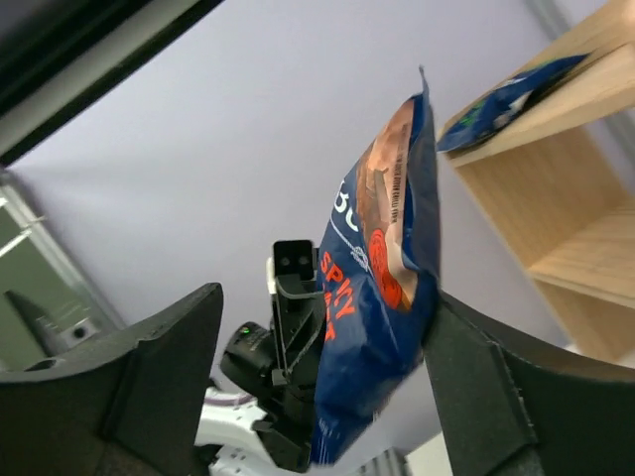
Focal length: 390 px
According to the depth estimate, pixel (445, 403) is 114mm from the camera.
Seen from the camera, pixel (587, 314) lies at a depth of 617mm.
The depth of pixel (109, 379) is 72mm.
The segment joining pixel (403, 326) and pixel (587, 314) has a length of 628mm.
